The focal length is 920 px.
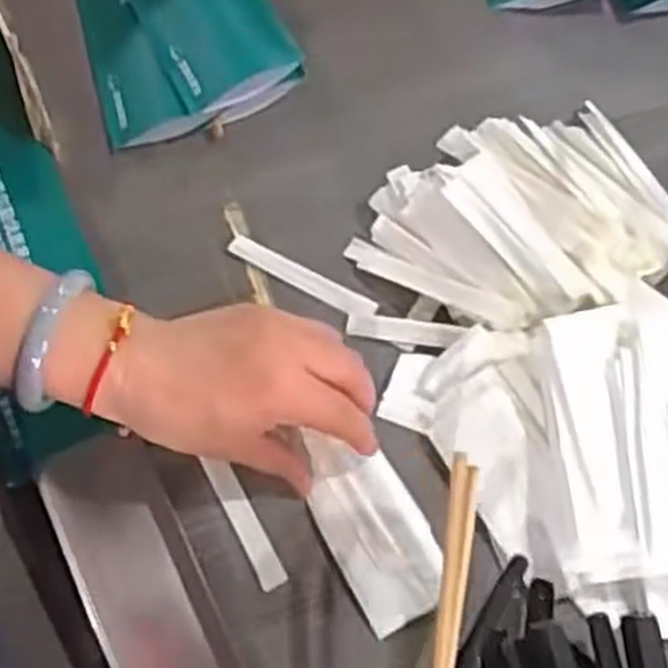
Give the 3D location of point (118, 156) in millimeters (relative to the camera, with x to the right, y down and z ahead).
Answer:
(-133, -110, 552)

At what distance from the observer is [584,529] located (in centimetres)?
45.0

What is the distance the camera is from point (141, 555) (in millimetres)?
462

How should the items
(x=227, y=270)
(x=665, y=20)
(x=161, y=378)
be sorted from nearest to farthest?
(x=161, y=378) → (x=227, y=270) → (x=665, y=20)

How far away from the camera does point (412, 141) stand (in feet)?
1.812

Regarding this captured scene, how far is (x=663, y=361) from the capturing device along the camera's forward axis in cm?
45.4

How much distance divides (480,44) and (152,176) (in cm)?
22.9

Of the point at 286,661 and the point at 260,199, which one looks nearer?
the point at 286,661

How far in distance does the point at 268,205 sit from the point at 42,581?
0.237m

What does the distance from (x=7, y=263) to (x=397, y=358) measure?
211 mm

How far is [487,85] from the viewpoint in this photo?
559 mm

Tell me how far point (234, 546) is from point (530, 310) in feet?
0.635

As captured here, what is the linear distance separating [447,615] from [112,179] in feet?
1.004

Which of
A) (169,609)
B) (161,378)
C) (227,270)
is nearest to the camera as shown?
(161,378)

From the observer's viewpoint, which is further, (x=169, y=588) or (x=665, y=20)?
(x=665, y=20)

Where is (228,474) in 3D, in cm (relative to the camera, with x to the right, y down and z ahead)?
(-5.4, 7.1, 47.7)

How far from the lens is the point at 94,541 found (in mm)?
460

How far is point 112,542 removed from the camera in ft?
1.512

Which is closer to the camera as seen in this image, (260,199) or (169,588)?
(169,588)

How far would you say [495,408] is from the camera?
47.3 centimetres

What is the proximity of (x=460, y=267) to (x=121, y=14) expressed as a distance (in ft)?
0.945

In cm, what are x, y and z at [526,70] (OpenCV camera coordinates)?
(12.0, -16.5, 56.4)

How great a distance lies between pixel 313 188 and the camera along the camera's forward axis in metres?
0.546
